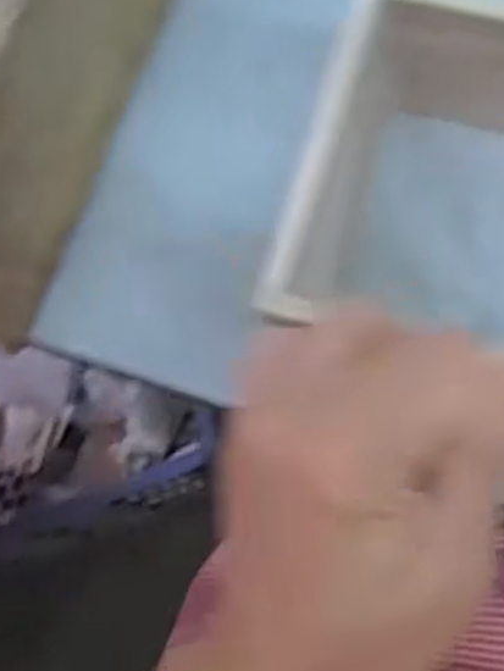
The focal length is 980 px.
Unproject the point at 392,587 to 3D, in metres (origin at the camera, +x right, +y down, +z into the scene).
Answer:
(0.035, 0.063, 0.239)

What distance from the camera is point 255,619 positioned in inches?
9.81

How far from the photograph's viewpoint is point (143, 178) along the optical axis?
17.55 inches

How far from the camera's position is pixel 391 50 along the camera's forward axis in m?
0.380

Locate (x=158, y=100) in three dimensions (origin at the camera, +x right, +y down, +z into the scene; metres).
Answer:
(-0.041, -0.103, 0.446)

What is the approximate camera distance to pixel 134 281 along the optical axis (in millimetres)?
441

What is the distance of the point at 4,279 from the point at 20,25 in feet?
0.320

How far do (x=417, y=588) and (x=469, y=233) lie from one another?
0.208 m

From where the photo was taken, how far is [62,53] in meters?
0.394

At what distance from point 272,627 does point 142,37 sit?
28.7 centimetres

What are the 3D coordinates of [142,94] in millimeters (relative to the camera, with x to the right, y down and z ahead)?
(-48, -105, 446)

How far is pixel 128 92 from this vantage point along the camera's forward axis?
1.452 feet

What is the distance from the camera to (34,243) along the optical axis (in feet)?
1.358

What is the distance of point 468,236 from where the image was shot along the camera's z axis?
0.411 m

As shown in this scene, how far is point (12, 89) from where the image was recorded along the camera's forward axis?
0.368m
